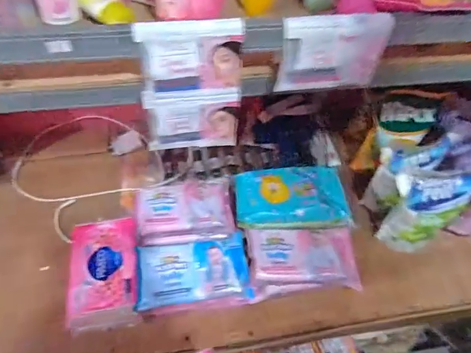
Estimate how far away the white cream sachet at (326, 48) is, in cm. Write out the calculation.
Edges: (273, 90), (394, 17)
Real span ≈ 15.4 cm
Apparent span = √((394 - 273)² + (90 - 17)²) = 141 px
Focal length ≈ 390 px
Distance from the camera = focal length · real span / apparent span = 390 · 15.4 / 141 = 42.6 cm
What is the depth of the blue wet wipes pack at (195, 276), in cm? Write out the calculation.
Edges: (138, 285), (249, 267)
Real span ≈ 18.3 cm
Apparent span = √((249 - 138)² + (285 - 267)²) = 112 px
Distance from the camera = focal length · real span / apparent span = 390 · 18.3 / 112 = 63.7 cm
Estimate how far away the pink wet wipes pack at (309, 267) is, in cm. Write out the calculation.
Edges: (250, 265), (355, 255)
Real span ≈ 18.0 cm
Apparent span = √((355 - 250)² + (265 - 255)²) = 105 px
Distance from the camera = focal length · real span / apparent span = 390 · 18.0 / 105 = 66.9 cm
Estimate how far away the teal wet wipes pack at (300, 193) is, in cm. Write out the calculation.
Edges: (235, 200), (346, 196)
Real span ≈ 20.1 cm
Apparent span = √((346 - 235)² + (200 - 196)²) = 111 px
Distance from the camera = focal length · real span / apparent span = 390 · 20.1 / 111 = 70.6 cm
